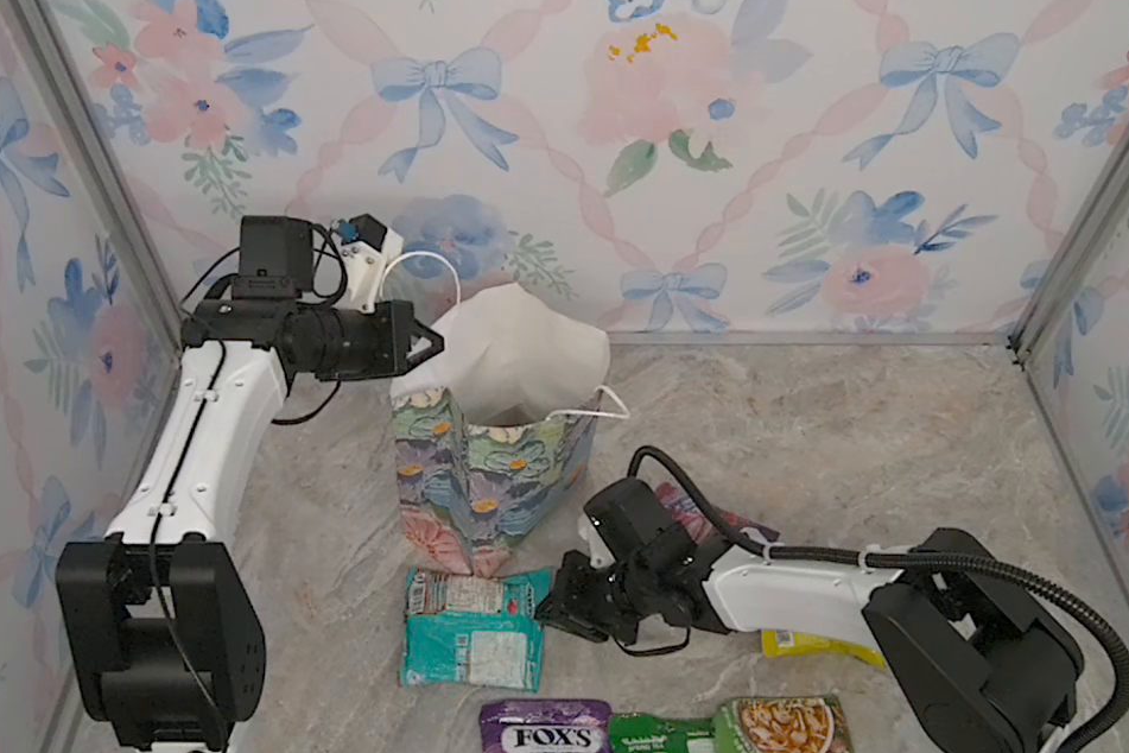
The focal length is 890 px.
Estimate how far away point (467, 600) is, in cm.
94.3
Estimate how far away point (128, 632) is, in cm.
53.5
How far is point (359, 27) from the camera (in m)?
0.933
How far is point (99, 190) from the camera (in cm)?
103.6
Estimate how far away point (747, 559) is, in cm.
68.8
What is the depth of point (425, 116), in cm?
101.6
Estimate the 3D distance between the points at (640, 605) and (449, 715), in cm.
24.0
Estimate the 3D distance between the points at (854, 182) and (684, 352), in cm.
30.4
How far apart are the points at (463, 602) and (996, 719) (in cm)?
55.2
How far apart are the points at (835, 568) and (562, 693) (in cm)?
39.2
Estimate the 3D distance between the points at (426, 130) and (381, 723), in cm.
65.8
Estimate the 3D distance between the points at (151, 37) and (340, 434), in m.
0.485
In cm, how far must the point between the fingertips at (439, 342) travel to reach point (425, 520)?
21.4
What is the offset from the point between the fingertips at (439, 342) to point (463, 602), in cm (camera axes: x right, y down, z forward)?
1.8, 27.0, 5.5
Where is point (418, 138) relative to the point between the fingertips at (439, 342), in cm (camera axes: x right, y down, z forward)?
-4.4, -25.4, 15.1
